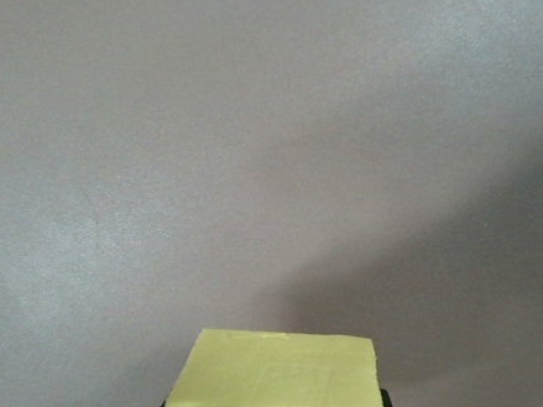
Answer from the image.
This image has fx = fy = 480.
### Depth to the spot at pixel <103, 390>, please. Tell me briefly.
Around 24.6 cm.

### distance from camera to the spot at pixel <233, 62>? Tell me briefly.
The depth is 23.6 cm.

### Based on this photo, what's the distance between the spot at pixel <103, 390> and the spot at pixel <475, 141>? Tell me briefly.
Around 22.7 cm.

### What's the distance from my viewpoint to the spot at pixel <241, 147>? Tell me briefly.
About 23.7 cm.

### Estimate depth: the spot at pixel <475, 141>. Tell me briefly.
Approximately 23.3 cm.

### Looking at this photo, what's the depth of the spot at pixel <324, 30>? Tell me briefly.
I'd say 23.4 cm.

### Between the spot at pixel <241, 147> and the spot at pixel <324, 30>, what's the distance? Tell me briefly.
Approximately 6.8 cm.

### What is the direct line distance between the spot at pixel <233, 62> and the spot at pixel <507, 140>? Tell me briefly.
It's about 14.0 cm.

